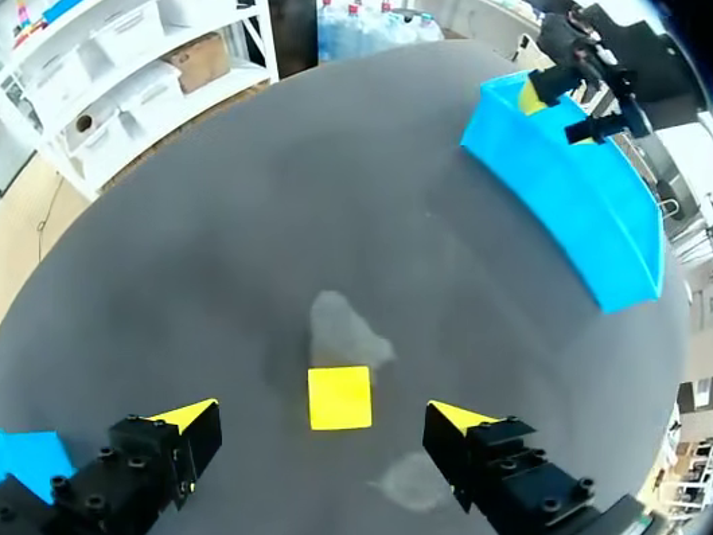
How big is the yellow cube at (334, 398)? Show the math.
Physical span ≈ 2.9 cm
Edge pixels: (310, 399), (370, 397)
Apparent span = √((370 − 310)² + (399 − 397)²) = 60 px
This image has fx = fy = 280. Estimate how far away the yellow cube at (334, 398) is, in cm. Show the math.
Depth = focal length × physical span / apparent span = 280 × 2.9 / 60 = 13.5 cm
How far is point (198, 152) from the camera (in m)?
0.215
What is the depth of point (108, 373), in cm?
16.3
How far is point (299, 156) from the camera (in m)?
0.211
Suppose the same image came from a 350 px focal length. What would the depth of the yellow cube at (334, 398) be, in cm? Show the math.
Depth = focal length × physical span / apparent span = 350 × 2.9 / 60 = 16.9 cm
